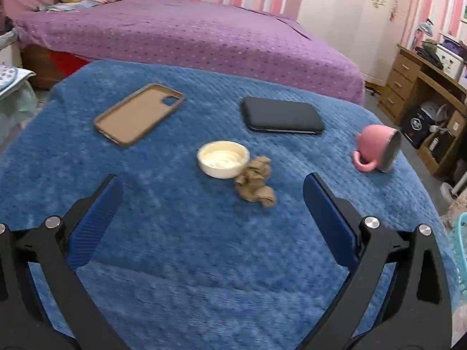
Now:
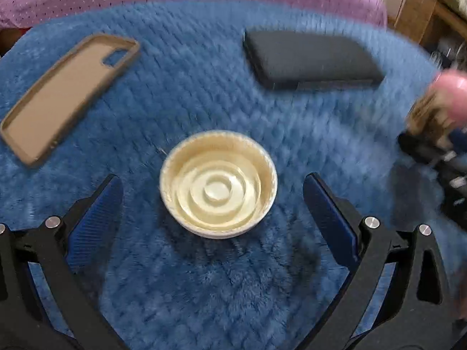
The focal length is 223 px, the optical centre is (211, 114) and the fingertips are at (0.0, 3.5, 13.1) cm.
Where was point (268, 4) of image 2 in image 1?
[260, 81]
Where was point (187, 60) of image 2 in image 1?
[209, 109]
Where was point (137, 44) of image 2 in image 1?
[183, 96]
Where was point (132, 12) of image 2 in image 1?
[173, 72]
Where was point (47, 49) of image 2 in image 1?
[118, 83]
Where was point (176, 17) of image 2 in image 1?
[202, 82]
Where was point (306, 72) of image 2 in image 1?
[275, 122]
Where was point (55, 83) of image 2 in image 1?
[130, 106]
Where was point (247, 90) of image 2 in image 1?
[240, 128]
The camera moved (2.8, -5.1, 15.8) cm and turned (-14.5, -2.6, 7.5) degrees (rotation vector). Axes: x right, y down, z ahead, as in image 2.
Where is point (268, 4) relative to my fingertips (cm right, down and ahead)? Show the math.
In image 1: (260, 81)
Lens distortion: too large to triangulate
Depth by eye ~ 27.2 cm
Right of the camera ~ 7.8 cm
Down from the camera ~ -15.1 cm
Offset = (right, down, depth) - fingertips = (7.8, -15.1, 27.2) - (0.0, 3.5, 13.1) = (7.8, -18.6, 14.1) cm
Between the fingers? no
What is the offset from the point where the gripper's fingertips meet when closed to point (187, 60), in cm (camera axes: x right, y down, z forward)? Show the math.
In image 1: (209, 109)
Lens distortion: small
Corrected for the turn = (209, 109) rotated by (14.5, 2.6, -7.5) degrees = (215, 51)
Disparity in x = 215 - 187 = 28 px
Pixels from centre = 215 - 211 = 4 px
Depth = (focal length * move right - pixels from centre * move ahead) / disparity = (223 * 2.8 - 4 * 15.8) / 28 = (624.4 - 63.2) / 28 = 561.2 / 28 = 20.0 cm
Right of the camera ~ -2.2 cm
Down from the camera ~ -5.0 cm
Offset = (right, down, depth) - fingertips = (-2.2, -5.0, 20.0) - (0.0, 3.5, 13.1) = (-2.2, -8.5, 6.9) cm
Between the fingers? no
